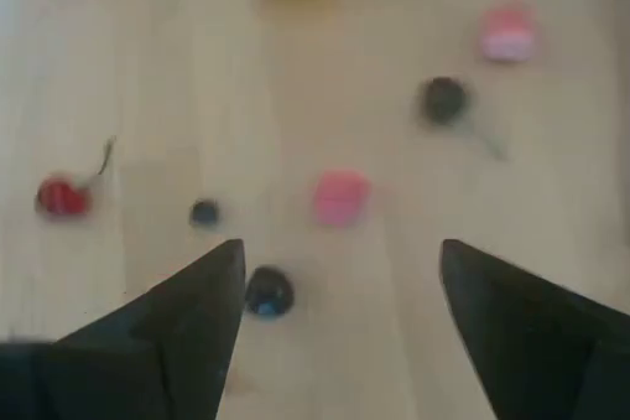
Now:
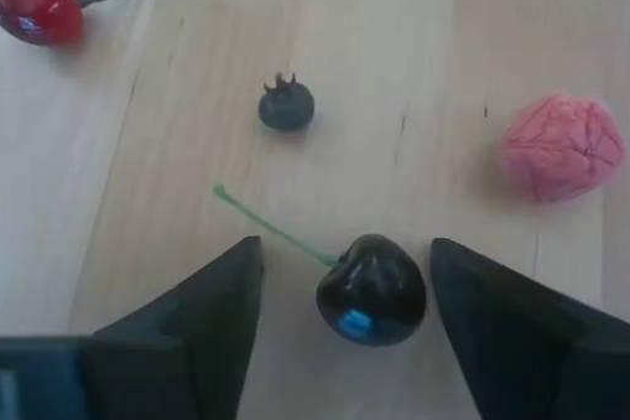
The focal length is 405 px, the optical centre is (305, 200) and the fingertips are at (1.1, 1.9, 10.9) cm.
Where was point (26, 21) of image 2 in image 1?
[59, 208]
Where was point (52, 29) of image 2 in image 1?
[72, 208]
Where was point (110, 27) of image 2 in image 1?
[100, 197]
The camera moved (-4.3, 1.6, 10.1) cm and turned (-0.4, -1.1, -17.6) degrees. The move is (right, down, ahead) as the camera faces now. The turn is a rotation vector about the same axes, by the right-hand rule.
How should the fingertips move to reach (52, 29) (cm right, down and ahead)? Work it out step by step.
Match in image 1: (72, 208)
Lens distortion: small
Corrected for the turn = (72, 208) rotated by (0.4, 1.1, 17.6) degrees = (91, 136)
Parallax in y = 136 - 29 = 107 px
Pixels from centre = 136 - 200 = -64 px
Depth = (focal length × move down - pixels from centre × move ahead) / parallax = (405 × 1.6 - (-64) × 10.1) / 107 = (648 - (-646.4)) / 107 = 1294.4 / 107 = 12.1 cm
Right of the camera ≈ -7.7 cm
Down from the camera ≈ -5.2 cm
Offset = (right, down, depth) - fingertips = (-7.7, -5.2, 12.1) - (1.1, 1.9, 10.9) = (-8.8, -7.1, 1.2) cm
Between the fingers? no
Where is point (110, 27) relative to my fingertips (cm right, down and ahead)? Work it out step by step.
Match in image 1: (100, 197)
Lens distortion: small
Corrected for the turn = (100, 197) rotated by (0.4, 1.1, 17.6) degrees = (120, 134)
Parallax in y = 134 - 27 = 107 px
Pixels from centre = 134 - 200 = -66 px
Depth = (focal length × move down - pixels from centre × move ahead) / parallax = (405 × 1.6 - (-66) × 10.1) / 107 = (648 - (-666.6)) / 107 = 1314.6 / 107 = 12.3 cm
Right of the camera = (x - centre x) × depth / focal length = (110 - 305) × 12.3 / 405 = -5.9 cm
Down from the camera = (y - centre y) × depth / focal length = (27 - 200) × 12.3 / 405 = -5.3 cm
Offset = (right, down, depth) - fingertips = (-5.9, -5.3, 12.3) - (1.1, 1.9, 10.9) = (-7.0, -7.2, 1.4) cm
Between the fingers? no
